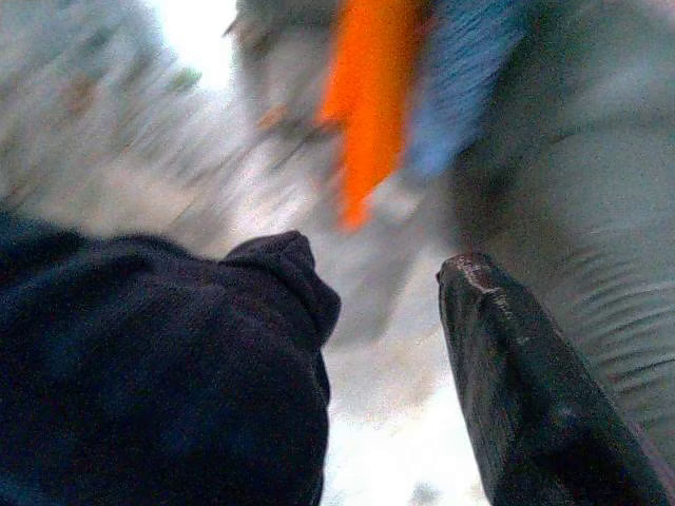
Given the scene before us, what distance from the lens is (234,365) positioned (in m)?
0.084

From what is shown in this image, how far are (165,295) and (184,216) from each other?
101.8 centimetres

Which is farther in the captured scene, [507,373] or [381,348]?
[381,348]

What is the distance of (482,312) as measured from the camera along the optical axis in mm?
75

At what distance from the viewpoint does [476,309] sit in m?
0.077

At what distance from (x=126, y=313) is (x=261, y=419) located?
0.033 m

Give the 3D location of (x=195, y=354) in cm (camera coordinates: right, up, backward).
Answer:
(-2.8, -2.0, -8.2)

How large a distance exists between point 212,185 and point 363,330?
22.18 inches

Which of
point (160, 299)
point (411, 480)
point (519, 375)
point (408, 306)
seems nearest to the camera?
point (519, 375)

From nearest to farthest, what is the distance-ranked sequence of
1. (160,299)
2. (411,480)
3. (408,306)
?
(160,299), (411,480), (408,306)

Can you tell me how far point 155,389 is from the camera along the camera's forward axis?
0.075m

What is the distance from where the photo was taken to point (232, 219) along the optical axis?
1.044m

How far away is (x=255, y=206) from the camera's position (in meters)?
1.077

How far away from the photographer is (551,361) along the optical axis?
6.2 cm

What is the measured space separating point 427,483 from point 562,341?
787mm

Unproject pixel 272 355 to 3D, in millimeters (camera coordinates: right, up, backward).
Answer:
(-14, -23, -91)

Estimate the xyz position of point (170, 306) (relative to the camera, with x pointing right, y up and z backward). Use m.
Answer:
(-0.035, -0.012, -0.086)

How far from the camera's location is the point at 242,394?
0.266 ft

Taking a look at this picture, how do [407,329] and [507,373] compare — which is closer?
[507,373]

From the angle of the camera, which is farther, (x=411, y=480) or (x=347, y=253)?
(x=347, y=253)

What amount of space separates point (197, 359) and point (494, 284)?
0.189ft

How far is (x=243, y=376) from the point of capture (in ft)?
0.273

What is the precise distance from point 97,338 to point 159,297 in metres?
0.014
